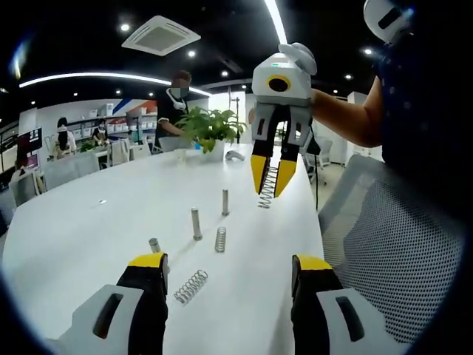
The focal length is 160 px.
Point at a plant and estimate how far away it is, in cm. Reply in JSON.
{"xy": [211, 126], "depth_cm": 80.0}
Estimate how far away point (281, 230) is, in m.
0.278
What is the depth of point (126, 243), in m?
0.218
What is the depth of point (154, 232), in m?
0.261
